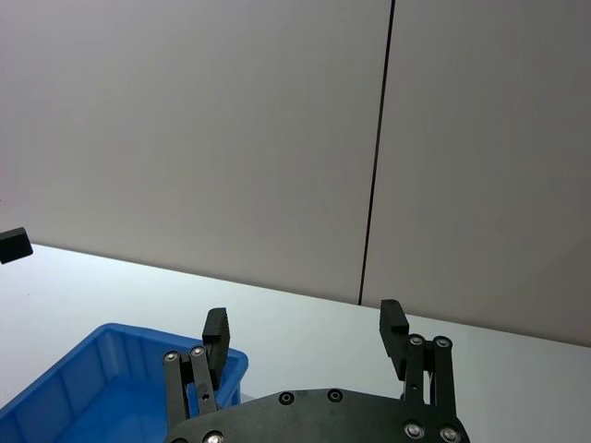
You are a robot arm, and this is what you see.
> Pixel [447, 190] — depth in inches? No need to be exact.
Maybe 19 inches.
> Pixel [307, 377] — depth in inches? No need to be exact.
Maybe 17 inches.
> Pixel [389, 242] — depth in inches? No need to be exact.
Maybe 21 inches.
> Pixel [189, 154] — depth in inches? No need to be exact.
Maybe 22 inches.
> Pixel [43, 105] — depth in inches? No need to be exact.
Maybe 24 inches.
